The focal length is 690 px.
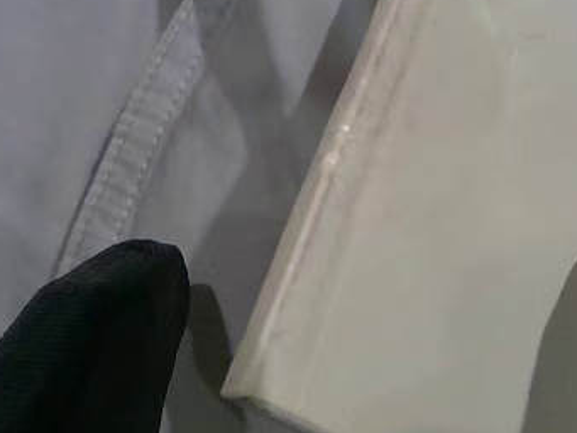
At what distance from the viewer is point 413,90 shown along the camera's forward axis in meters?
0.100

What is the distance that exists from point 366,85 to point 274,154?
0.034m

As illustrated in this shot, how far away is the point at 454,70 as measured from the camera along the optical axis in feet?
0.342

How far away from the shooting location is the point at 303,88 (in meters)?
0.125

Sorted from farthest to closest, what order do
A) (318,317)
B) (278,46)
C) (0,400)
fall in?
(278,46)
(318,317)
(0,400)

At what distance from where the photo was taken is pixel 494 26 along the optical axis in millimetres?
110

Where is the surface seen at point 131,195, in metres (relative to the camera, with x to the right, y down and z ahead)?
(-0.030, -0.004, 0.135)

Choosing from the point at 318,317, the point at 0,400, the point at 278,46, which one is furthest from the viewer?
the point at 278,46

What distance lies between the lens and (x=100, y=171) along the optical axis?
5.41 inches

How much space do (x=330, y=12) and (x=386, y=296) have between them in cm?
6.0

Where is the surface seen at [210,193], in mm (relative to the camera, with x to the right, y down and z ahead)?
(-14, -4, 130)

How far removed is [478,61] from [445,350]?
0.152 feet

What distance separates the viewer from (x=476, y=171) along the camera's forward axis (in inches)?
4.03

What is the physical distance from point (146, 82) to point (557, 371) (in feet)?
0.310

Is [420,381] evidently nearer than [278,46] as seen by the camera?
Yes

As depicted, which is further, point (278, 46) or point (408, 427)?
point (278, 46)

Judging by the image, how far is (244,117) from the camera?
131 mm

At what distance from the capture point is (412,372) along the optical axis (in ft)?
0.298

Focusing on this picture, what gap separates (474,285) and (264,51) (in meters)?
0.061

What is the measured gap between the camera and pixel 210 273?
126 mm

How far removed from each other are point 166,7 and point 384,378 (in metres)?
0.096

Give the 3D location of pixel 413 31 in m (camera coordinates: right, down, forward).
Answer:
(0.019, -0.028, 0.101)

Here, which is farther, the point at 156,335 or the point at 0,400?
the point at 156,335
